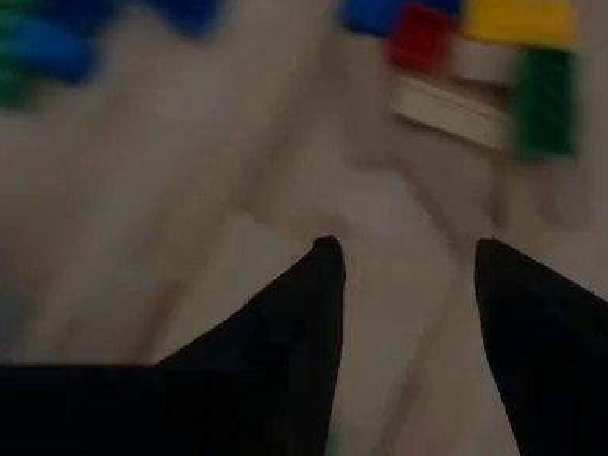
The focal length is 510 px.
Let's figure out how wide the green studded brick seen at (546, 97) is.
A) 0.016 meters
B) 0.036 meters
=> B
wondering how long the green studded brick seen at (546, 97) is
A) 0.143 meters
B) 0.063 meters
C) 0.217 meters
D) 0.095 meters
=> B
Quick one: depth of the green studded brick seen at (546, 97)?
A) 0.169 meters
B) 0.101 meters
C) 0.284 meters
=> C
